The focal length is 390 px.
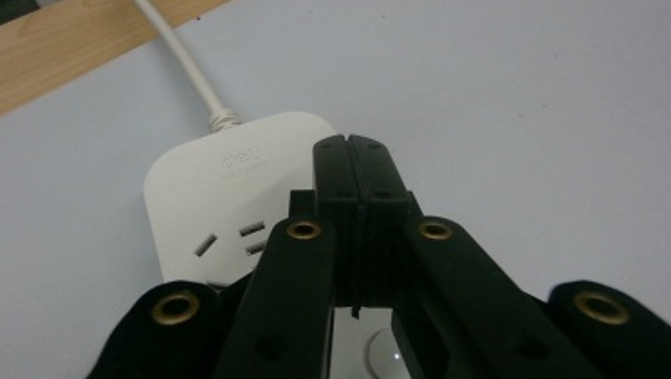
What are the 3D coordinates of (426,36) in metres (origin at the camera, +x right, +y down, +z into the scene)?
(0.050, -0.083, 0.215)

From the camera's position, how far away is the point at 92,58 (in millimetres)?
221

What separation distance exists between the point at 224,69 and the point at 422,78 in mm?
101

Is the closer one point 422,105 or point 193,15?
point 422,105

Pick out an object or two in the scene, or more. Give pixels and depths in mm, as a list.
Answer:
- round button (386, 356): 104 mm

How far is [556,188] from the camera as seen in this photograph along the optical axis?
0.554 ft

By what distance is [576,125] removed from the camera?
0.613ft

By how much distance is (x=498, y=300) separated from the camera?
6.1cm

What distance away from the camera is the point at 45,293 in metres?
0.136

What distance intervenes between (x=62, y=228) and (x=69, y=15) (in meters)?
0.169

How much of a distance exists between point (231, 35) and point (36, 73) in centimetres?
11.4

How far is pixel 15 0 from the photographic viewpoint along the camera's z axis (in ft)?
4.208

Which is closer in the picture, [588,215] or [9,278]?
[9,278]

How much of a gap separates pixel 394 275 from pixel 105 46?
232 mm

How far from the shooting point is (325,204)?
0.276ft

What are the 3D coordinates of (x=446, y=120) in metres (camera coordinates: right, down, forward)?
(0.052, -0.033, 0.186)

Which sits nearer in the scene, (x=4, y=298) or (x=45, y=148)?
(x=4, y=298)

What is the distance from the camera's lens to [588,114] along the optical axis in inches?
7.51
